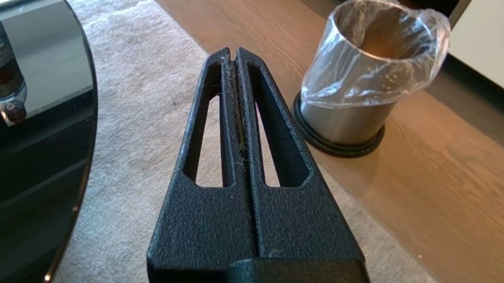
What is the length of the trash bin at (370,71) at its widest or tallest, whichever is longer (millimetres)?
369 millimetres
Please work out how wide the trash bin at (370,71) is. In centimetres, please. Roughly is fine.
19 centimetres
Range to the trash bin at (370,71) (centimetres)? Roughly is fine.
76 centimetres
